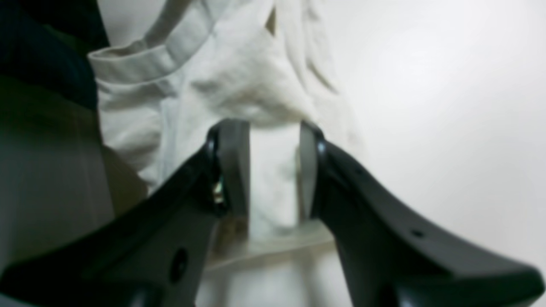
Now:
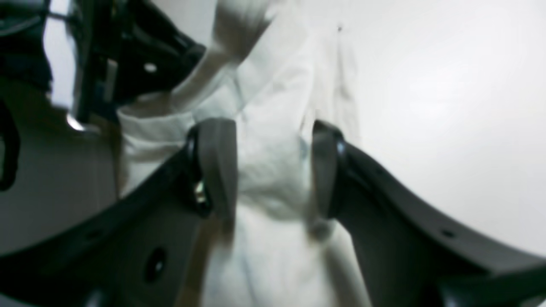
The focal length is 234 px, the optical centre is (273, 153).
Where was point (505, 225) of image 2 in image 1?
[477, 134]
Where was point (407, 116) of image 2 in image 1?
[381, 44]
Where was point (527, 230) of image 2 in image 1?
[497, 135]
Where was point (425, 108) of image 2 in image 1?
[398, 34]
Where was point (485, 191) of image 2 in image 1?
[457, 104]
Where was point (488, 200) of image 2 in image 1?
[460, 113]
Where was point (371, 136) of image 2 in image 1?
[348, 68]
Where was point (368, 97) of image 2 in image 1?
[344, 30]
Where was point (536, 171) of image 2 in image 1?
[504, 79]
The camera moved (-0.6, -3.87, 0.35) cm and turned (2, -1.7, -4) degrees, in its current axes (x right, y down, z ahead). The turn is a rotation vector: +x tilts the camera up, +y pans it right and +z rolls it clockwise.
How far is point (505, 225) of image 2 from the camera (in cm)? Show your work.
In image 1: (477, 134)
Lens distortion: small
Without the rotation = (477, 134) rotated by (-2, 1.7, 4) degrees = (490, 157)
Parallax in y = 157 − 225 = -68 px
Pixels from centre = 157 − 153 = 4 px
Depth = (focal length × move down − pixels from centre × move ahead) / parallax = (234 × (-3.87) − 4 × 0.35) / (-68) = (-905.58 − 1.4) / (-68) = -906.98 / (-68) = 13.3 cm
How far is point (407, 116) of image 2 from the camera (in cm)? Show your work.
In image 1: (381, 44)
Lens distortion: small
Without the rotation = (381, 44) rotated by (-2, 1.7, 4) degrees = (395, 60)
Parallax in y = 60 − 116 = -56 px
Pixels from centre = 60 − 153 = -93 px
Depth = (focal length × move down − pixels from centre × move ahead) / parallax = (234 × (-3.87) − (-93) × 0.35) / (-56) = (-905.58 − (-32.55)) / (-56) = -873.03 / (-56) = 15.6 cm
